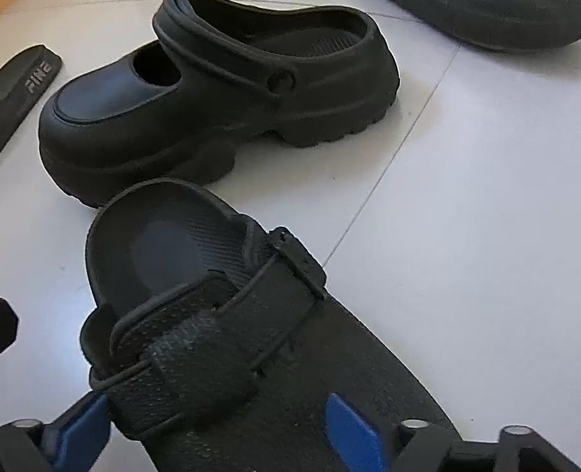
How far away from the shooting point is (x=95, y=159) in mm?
288

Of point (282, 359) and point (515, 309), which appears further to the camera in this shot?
point (515, 309)

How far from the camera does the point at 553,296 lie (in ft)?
0.757

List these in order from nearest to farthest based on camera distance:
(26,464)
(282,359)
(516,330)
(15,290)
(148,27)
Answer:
(26,464) < (282,359) < (516,330) < (15,290) < (148,27)

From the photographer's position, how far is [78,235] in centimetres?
33.0

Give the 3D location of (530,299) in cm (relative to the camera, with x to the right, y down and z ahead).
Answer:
(13.2, 3.1, 23.3)

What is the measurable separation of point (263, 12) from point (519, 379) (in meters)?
0.285

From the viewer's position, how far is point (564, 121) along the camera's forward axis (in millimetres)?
299

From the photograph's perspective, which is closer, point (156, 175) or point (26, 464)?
point (26, 464)

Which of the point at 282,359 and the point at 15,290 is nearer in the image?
the point at 282,359

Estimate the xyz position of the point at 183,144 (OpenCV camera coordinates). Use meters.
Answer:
(-0.066, -0.059, 0.294)

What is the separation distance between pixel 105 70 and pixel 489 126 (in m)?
0.271

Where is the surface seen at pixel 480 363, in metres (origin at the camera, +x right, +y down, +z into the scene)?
(0.098, 0.061, 0.221)

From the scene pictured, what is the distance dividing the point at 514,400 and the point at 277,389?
0.444 feet

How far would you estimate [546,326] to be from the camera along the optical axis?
22.2 cm

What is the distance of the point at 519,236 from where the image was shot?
25.6cm

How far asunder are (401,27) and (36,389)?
41.3cm

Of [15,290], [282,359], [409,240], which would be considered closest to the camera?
[282,359]

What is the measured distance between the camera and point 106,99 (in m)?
0.287

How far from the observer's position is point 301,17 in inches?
12.84

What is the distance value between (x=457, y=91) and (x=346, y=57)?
0.334ft

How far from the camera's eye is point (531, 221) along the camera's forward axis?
259mm

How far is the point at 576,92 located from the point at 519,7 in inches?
3.05
